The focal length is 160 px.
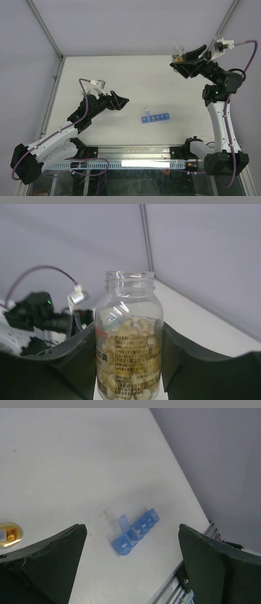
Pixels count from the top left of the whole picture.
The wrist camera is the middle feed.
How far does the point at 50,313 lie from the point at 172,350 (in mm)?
435

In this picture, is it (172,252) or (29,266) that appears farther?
(172,252)

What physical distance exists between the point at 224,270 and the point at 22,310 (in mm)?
705

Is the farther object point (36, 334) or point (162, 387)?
point (36, 334)

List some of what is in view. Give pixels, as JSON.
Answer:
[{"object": "clear uncapped bottle", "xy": [129, 339]}]

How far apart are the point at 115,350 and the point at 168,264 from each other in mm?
899

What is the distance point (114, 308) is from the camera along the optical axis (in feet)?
0.334

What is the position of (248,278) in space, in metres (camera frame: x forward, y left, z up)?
(0.538, -0.404, 0.086)

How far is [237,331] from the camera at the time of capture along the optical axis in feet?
2.038

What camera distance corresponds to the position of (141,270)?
1.071 meters

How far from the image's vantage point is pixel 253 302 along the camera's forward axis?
560 millimetres

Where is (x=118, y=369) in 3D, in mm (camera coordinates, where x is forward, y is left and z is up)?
(102, 8, -42)

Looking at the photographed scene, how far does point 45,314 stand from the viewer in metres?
0.440

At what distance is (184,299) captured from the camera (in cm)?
83.9

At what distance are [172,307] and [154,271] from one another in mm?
405

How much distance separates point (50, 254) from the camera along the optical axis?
0.772 meters

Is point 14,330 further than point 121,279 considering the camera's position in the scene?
Yes

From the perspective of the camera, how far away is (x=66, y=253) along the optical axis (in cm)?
80.7
